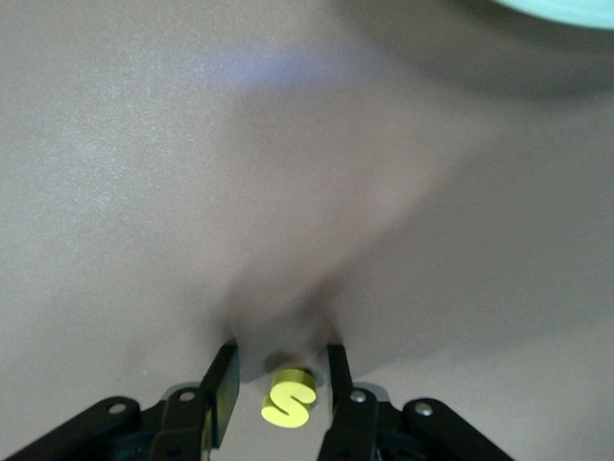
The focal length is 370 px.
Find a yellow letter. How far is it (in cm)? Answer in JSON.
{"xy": [293, 391], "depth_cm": 15.5}
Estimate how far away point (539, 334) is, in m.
0.153
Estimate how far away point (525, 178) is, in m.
0.132
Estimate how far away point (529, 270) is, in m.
0.144
